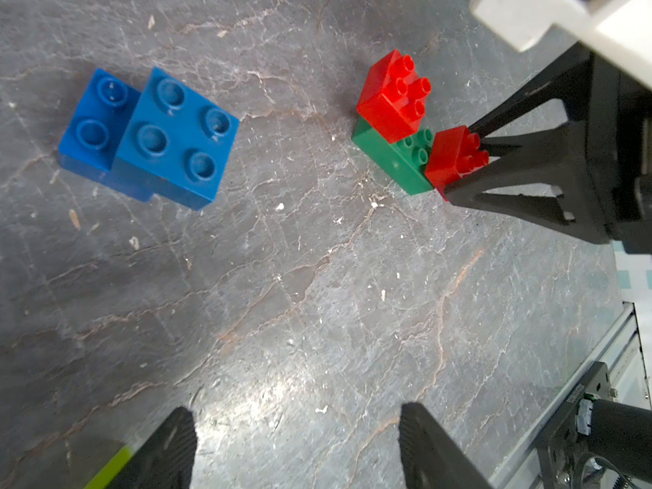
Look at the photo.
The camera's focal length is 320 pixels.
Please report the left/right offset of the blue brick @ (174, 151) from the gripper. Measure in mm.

left by 38

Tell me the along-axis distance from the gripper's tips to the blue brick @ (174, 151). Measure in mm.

44

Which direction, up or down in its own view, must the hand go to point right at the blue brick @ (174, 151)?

up

